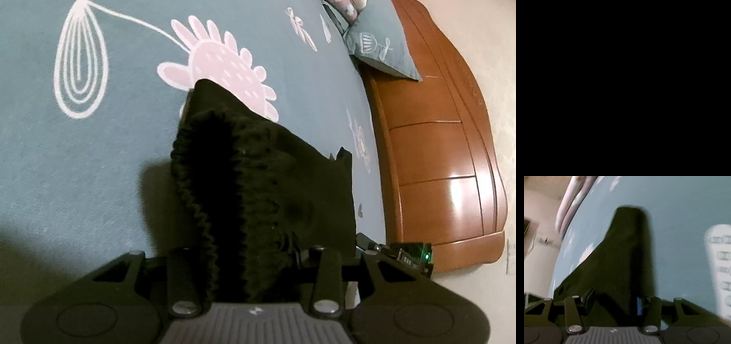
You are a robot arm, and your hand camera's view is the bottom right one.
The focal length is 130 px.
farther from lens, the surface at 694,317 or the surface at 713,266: surface at 713,266
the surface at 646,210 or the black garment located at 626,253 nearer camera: black garment located at 626,253
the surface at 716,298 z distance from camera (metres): 0.078
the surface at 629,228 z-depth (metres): 0.174
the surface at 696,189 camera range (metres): 0.117
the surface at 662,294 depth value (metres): 0.124
